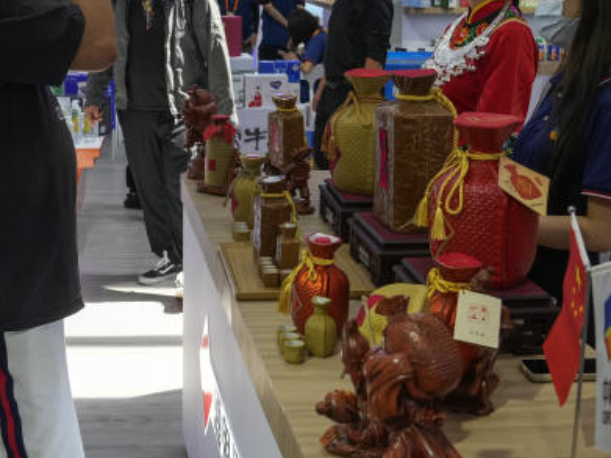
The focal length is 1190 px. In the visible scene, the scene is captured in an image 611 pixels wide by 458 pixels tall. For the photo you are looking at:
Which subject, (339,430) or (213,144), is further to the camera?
(213,144)

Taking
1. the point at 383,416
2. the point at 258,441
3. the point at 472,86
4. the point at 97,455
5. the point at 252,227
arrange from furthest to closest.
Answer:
the point at 97,455 > the point at 472,86 > the point at 252,227 > the point at 258,441 > the point at 383,416

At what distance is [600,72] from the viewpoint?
2385mm

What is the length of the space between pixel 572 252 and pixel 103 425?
2836 millimetres

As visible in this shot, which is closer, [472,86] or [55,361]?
[55,361]

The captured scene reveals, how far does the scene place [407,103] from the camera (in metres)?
2.18

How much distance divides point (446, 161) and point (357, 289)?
283mm

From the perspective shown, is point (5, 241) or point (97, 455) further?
point (97, 455)

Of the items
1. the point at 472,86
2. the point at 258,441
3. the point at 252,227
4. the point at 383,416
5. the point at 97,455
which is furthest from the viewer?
the point at 97,455

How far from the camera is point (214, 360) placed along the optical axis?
109 inches

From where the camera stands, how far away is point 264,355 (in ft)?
6.23

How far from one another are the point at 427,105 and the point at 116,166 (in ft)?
23.2

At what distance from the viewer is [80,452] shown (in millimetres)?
2379

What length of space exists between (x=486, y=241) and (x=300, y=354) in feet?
1.11

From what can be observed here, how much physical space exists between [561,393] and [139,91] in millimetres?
4146

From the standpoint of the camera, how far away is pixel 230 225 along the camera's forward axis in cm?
291

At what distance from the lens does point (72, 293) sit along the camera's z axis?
2278 millimetres

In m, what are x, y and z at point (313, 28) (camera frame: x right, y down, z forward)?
(0.06, -1.55, 9.20)

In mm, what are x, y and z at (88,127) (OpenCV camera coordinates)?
(-1166, -545, 6347)

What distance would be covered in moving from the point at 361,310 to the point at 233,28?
904 centimetres

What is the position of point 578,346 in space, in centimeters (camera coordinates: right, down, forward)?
(31, 13, 137)

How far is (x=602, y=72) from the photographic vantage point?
7.83 feet

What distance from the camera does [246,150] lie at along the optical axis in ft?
10.9
